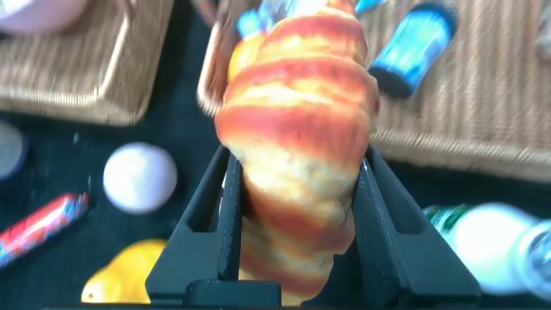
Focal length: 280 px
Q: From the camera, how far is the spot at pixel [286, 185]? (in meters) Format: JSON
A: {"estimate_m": 0.090}
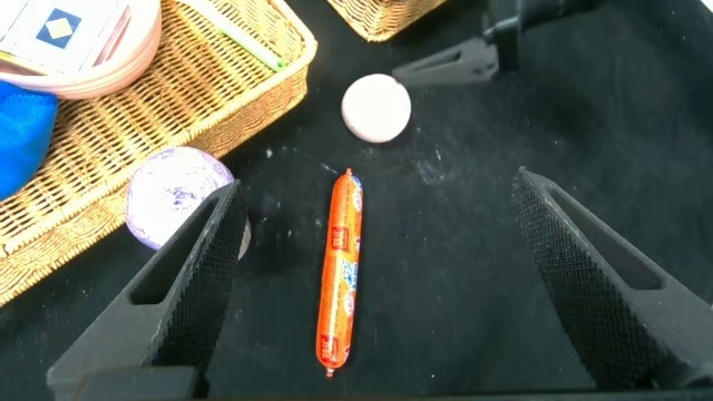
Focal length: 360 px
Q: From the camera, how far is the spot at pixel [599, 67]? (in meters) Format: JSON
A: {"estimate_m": 0.481}
